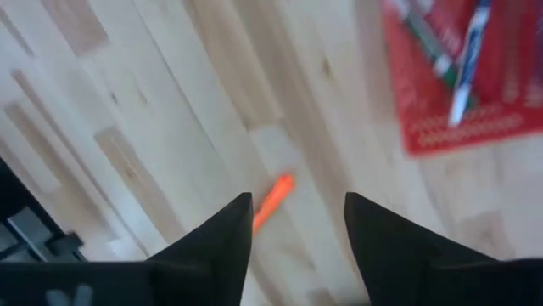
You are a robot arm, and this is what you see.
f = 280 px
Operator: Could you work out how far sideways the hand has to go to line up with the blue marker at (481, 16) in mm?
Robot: Best guess: 157 mm to the right.
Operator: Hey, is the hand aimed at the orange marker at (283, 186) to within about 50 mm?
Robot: No
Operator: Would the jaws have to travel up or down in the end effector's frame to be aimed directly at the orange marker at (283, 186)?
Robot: It's down.
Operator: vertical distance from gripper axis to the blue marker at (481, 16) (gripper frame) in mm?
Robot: The blue marker at (481, 16) is 82 mm up.
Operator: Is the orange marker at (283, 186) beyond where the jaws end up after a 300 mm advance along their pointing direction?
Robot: No
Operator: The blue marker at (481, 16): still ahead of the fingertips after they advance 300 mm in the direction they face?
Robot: No
